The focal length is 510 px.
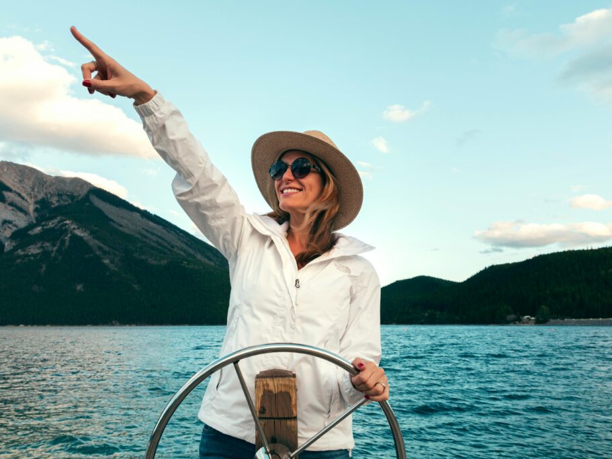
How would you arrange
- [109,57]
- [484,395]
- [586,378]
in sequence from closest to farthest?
[109,57] < [484,395] < [586,378]

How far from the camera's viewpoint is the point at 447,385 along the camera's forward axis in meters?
30.5

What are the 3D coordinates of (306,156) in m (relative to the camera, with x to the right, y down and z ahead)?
(0.00, -0.37, 2.61)

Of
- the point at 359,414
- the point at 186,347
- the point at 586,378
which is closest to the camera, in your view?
the point at 359,414

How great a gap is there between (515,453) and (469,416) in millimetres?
5749

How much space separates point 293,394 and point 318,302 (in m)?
0.54

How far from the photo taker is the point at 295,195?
2.49 meters

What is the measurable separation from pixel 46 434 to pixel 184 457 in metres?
6.65

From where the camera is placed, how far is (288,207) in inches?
97.7

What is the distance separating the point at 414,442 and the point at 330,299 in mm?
15995

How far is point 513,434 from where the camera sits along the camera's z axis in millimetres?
17663

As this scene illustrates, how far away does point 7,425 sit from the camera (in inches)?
759

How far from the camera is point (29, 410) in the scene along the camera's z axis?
22.3 metres

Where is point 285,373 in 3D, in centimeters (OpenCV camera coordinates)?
(-6, 46, 164)

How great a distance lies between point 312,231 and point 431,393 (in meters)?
26.6

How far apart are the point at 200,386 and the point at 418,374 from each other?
14854mm

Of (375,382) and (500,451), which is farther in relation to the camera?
(500,451)

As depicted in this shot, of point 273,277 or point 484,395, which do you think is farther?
point 484,395

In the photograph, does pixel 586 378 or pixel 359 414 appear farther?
pixel 586 378

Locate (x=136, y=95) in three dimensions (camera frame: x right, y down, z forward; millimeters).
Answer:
(-631, -498, 1902)

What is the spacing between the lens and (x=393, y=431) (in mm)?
1770

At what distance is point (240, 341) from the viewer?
206 cm

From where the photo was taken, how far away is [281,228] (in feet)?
7.79
